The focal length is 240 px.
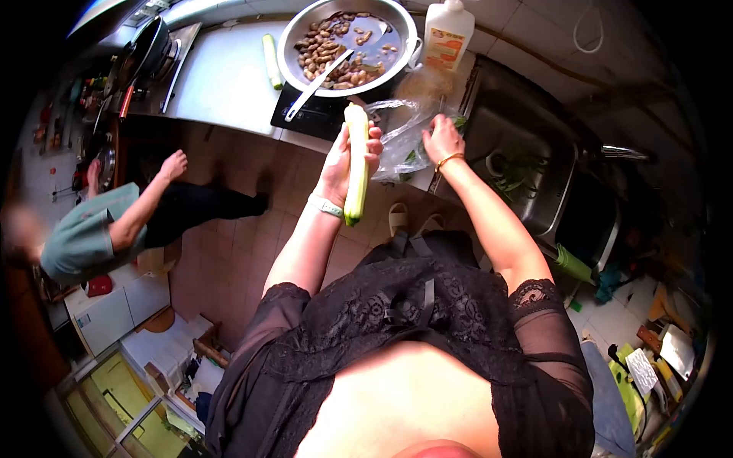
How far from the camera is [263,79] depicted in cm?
51.8

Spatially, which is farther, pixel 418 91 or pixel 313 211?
pixel 418 91

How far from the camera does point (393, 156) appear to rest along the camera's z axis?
0.570m

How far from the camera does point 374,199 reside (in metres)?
1.342

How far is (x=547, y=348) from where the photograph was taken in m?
0.174

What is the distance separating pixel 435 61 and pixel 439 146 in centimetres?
26.7

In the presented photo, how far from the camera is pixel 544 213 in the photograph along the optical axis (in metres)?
0.593

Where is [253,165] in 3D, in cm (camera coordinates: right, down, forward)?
(-72.1, -50.3, 134.2)

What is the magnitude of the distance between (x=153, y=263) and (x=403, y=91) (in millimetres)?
2354

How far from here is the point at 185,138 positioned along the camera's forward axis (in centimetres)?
115.4

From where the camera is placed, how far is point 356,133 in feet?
1.200

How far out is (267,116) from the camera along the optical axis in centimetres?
56.3

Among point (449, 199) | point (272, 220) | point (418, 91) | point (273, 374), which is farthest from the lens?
point (272, 220)

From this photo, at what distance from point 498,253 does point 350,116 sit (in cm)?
33.5

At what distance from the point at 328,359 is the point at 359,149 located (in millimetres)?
310

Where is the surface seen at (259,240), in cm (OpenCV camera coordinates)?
(-78.9, -1.3, 164.5)

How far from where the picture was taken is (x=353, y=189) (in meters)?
0.371

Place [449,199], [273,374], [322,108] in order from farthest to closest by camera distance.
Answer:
1. [449,199]
2. [322,108]
3. [273,374]

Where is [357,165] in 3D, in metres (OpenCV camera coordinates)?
(-0.011, -0.126, 0.368)

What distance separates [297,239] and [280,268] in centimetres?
5.9

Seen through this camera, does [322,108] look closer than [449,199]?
Yes

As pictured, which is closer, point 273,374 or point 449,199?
point 273,374

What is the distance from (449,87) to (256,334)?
63.9 cm
